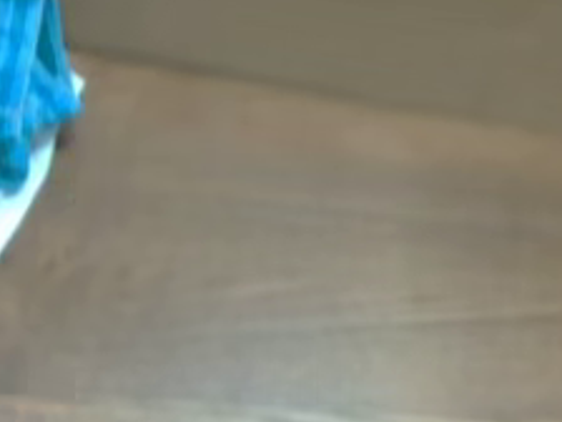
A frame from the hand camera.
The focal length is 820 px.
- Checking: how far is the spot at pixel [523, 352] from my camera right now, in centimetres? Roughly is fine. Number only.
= 73
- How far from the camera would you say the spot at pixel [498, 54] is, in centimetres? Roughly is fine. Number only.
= 85
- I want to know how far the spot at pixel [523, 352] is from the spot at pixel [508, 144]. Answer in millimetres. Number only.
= 272
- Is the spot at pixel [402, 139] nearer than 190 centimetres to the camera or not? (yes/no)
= yes
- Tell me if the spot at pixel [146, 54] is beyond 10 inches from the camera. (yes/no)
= yes
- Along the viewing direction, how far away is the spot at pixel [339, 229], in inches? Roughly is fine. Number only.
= 31
